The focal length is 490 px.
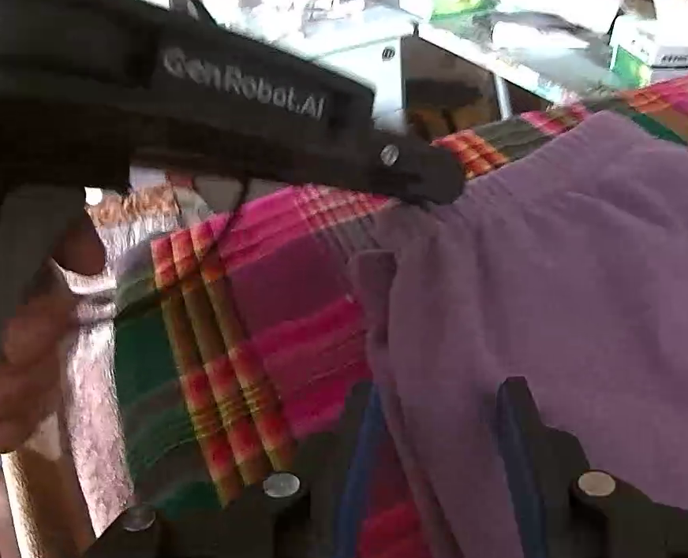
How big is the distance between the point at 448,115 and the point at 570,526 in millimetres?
1192

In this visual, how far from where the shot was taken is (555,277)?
15.0 centimetres

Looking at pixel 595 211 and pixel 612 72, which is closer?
pixel 595 211

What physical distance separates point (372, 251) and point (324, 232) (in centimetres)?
3.1

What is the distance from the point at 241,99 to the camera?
7.4cm

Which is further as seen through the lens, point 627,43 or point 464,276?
point 627,43

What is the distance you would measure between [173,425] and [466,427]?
10.0 cm

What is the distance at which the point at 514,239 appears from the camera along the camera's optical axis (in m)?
0.160

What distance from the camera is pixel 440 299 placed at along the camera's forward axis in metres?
0.151

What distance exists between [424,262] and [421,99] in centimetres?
108.8

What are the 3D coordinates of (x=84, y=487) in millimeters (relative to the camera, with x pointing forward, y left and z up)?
(386, 259, -196)

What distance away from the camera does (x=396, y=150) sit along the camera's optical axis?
0.135 m

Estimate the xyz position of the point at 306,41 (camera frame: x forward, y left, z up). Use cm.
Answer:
(71.2, 7.4, 37.8)

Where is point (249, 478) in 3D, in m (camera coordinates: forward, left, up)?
(0.140, 0.031, -0.061)

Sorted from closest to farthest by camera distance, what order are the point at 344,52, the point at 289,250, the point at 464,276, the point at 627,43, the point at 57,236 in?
the point at 57,236, the point at 464,276, the point at 289,250, the point at 627,43, the point at 344,52

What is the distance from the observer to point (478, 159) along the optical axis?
0.229 meters

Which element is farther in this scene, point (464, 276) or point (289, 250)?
point (289, 250)

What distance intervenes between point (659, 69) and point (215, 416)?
2.044ft

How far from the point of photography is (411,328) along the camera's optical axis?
15.0 centimetres

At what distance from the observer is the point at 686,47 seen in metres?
0.449

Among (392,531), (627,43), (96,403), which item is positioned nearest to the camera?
(392,531)

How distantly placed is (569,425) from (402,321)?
0.061 m

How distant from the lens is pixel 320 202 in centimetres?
21.9
